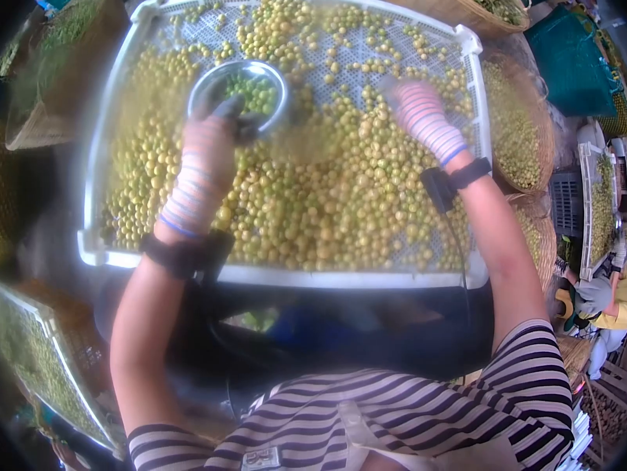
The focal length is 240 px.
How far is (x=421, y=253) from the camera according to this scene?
41.0 centimetres

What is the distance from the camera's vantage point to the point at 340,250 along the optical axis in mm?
383

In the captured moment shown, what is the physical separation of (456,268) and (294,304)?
34.0 cm

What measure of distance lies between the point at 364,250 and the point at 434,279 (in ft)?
0.468

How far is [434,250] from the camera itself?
419 millimetres

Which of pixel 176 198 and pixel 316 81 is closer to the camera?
pixel 176 198

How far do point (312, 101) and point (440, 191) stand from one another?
249mm

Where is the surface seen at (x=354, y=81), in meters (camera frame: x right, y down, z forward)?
(0.073, -0.279, 0.370)

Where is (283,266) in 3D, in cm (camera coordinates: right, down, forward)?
(-4.5, 4.7, 36.9)

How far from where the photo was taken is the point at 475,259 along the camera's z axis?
411 mm

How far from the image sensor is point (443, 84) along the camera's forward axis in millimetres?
372

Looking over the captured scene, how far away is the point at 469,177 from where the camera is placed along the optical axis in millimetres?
274

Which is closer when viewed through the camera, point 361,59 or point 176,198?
point 176,198

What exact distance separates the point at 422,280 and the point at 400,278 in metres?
0.045

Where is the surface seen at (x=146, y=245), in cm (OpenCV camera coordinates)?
(-15.9, 1.0, 19.1)

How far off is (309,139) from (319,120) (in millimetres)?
38

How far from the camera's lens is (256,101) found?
1.049ft

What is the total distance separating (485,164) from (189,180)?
0.356m

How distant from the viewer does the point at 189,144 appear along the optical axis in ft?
0.631

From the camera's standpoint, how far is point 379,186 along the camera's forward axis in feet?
1.260
